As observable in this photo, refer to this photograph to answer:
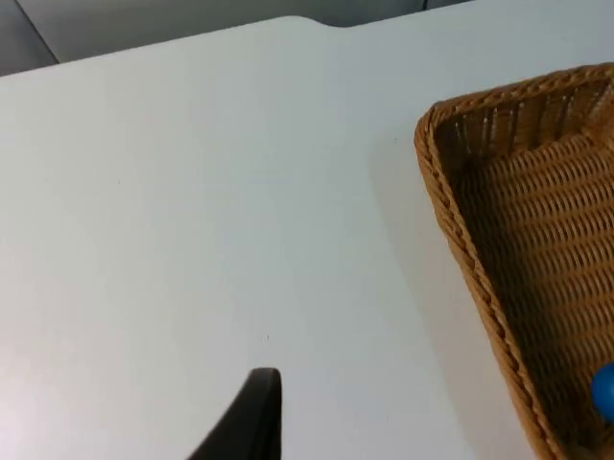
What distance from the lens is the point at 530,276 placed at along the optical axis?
0.463 m

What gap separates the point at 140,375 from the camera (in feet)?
1.481

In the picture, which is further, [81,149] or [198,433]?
[81,149]

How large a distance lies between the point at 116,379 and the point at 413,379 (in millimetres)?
224

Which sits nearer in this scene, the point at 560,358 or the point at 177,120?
the point at 560,358

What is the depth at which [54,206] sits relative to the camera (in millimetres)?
511

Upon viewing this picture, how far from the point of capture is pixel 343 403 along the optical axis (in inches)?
17.20

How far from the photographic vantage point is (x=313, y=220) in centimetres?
49.6

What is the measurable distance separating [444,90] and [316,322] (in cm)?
24.6

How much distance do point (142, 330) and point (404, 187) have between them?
0.245 metres

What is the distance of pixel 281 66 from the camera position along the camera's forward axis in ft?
1.832

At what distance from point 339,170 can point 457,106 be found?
0.373 ft

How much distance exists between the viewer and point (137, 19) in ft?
1.998

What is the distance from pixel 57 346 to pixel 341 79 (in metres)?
0.336

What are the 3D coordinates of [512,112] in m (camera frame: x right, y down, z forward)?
(0.159, -0.101, 0.468)

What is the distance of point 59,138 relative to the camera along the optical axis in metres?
0.538

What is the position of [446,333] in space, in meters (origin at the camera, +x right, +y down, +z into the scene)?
(0.105, 0.072, 0.454)

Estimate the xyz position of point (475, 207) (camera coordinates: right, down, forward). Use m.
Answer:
(0.136, -0.027, 0.487)

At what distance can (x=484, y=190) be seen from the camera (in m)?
0.492

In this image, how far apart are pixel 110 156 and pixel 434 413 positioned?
0.349m
